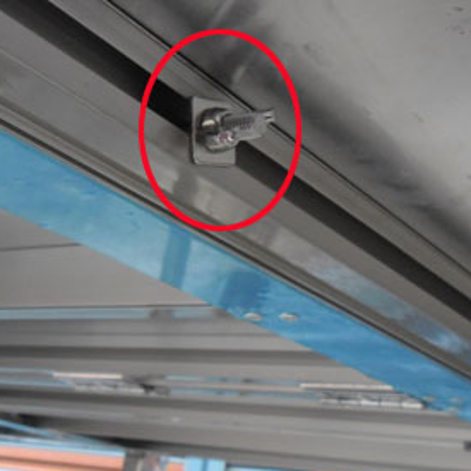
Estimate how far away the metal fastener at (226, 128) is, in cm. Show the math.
Opposite edges: (189, 120), (274, 120)
True size ≈ 2.7 cm
Size in pixels = 274 - 189 = 85 px
Focal length ≈ 890 px
Depth = focal length * true size / size in pixels = 890 * 2.7 / 85 = 28.3 cm
